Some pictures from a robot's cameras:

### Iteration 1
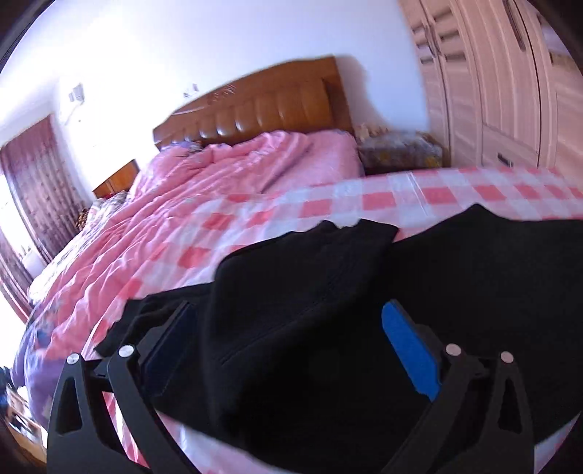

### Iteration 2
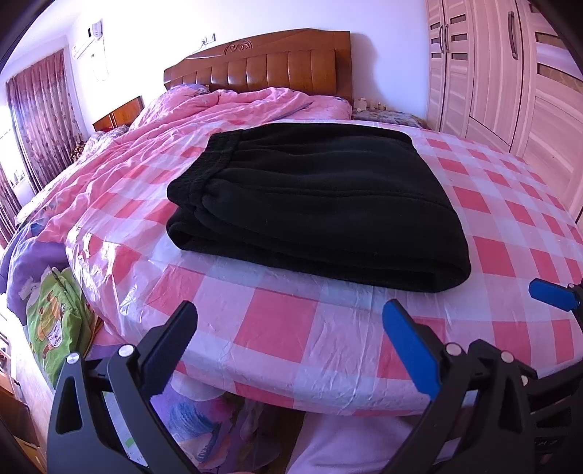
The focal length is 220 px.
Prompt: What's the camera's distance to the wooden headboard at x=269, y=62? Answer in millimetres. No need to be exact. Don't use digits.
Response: One thousand three hundred twenty-eight millimetres

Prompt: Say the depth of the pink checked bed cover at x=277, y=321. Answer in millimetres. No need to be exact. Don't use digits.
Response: One hundred eighty-one millimetres

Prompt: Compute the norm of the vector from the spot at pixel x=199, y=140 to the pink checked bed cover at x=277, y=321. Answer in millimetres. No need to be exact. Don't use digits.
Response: Five hundred twenty-six millimetres

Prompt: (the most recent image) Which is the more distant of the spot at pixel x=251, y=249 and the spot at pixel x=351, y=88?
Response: The spot at pixel x=351, y=88

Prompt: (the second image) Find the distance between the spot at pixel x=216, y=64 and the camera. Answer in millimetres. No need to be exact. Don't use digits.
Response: One thousand four hundred twenty-one millimetres

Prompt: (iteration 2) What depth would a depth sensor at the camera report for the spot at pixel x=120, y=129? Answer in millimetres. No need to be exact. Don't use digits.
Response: One thousand nine hundred ninety millimetres

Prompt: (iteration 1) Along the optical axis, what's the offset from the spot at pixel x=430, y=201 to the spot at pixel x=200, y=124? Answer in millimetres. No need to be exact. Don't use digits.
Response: One thousand three hundred fourteen millimetres

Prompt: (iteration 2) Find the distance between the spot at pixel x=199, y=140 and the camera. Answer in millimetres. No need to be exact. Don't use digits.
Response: Five hundred nineteen millimetres

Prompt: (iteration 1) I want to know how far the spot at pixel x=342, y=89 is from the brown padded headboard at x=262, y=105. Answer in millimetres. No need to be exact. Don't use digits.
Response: Five hundred ninety-one millimetres

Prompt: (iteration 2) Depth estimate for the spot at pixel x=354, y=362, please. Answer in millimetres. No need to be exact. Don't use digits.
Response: One hundred forty-six millimetres

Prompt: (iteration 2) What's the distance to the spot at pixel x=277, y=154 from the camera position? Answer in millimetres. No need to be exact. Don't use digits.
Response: Two hundred sixty-seven millimetres

